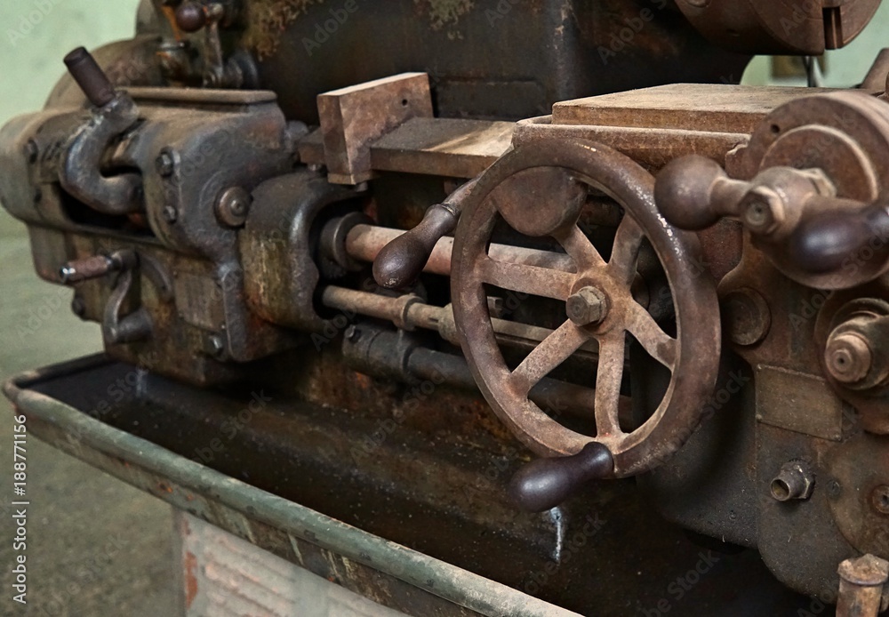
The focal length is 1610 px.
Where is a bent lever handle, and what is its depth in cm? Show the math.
Position in the image: (418, 243)
Endpoints: (380, 285), (475, 180)
Apparent span = sqrt((475 - 380)**2 + (285 - 180)**2) = 142 px
True span ~ 12.0 cm
Distance = focal length * true span / apparent span = 1610 * 12.0 / 142 = 136.1 cm
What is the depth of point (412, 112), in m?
1.742
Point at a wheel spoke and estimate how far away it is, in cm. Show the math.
Position in the image: (609, 385)
Endpoints: (605, 436), (612, 334)
Apparent span = sqrt((612 - 605)**2 + (436 - 334)**2) = 102 px
True span ~ 8.2 cm
Distance = focal length * true span / apparent span = 1610 * 8.2 / 102 = 129.4 cm
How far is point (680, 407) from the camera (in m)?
1.228
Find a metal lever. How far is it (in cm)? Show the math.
Position in the image: (98, 141)
Endpoints: (89, 52), (107, 212)
Apparent span = sqrt((107 - 89)**2 + (212 - 52)**2) = 161 px
True span ~ 18.6 cm
Distance = focal length * true span / apparent span = 1610 * 18.6 / 161 = 186.0 cm
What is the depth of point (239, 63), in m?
1.979
